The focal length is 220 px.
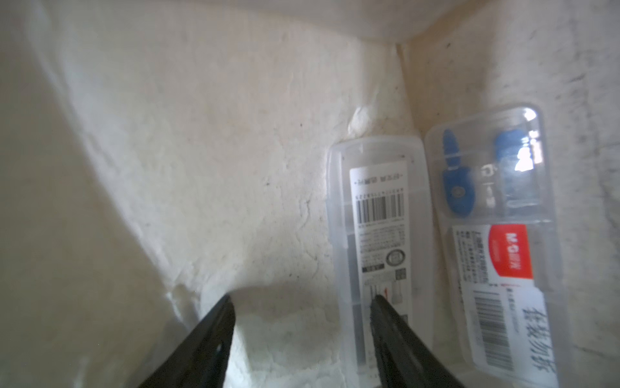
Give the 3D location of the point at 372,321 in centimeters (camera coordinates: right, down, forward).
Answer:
(3.0, 5.4, 9.5)

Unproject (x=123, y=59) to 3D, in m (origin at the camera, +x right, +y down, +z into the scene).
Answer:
(-0.065, -0.044, 0.078)

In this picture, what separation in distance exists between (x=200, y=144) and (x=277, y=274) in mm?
61

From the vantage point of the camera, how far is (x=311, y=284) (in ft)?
0.332

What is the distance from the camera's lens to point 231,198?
0.299 feet

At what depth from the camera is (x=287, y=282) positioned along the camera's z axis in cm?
9.9

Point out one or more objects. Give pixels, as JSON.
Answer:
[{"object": "red label", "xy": [511, 252]}]

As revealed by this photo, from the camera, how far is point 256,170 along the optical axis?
92 millimetres

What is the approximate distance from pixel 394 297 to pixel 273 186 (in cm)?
7.3

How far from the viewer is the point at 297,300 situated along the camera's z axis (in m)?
0.100

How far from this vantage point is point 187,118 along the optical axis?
0.277 ft

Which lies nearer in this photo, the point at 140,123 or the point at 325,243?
the point at 140,123

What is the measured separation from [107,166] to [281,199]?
65 mm

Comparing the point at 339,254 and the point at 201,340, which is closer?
the point at 201,340

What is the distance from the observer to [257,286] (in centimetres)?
9.6

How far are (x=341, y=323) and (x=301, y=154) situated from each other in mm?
77

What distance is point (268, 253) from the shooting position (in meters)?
0.096
